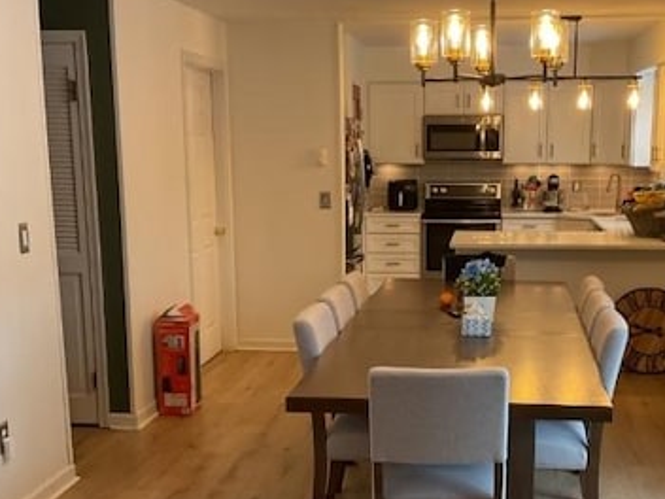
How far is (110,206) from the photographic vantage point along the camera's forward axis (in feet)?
16.6

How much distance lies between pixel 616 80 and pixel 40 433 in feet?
20.2

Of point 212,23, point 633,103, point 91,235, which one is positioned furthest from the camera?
point 633,103

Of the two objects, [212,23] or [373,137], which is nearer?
[212,23]

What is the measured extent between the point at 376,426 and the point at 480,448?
1.07 feet

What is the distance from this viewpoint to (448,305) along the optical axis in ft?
14.1

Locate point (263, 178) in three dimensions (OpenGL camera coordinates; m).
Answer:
(-0.49, 0.50, -6.81)

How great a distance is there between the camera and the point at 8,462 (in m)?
3.87

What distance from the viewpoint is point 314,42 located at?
664 centimetres

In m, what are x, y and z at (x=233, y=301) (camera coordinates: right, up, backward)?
(-0.72, -0.39, -6.94)

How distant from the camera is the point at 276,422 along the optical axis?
518 cm

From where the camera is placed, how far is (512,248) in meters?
5.94

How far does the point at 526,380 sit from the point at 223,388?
10.5ft

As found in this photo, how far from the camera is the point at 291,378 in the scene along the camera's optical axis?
20.2 ft

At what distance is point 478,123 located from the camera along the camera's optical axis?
336 inches

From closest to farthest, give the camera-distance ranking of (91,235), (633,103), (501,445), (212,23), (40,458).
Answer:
(501,445), (40,458), (91,235), (212,23), (633,103)

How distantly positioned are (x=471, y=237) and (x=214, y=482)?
2658 mm

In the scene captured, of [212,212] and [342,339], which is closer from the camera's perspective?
[342,339]

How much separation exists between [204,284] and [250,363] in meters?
0.64

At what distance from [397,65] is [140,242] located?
421cm

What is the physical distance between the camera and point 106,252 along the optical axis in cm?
509

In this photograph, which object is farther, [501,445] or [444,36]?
[444,36]

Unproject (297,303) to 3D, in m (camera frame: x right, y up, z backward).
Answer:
(-0.25, -0.40, -6.88)
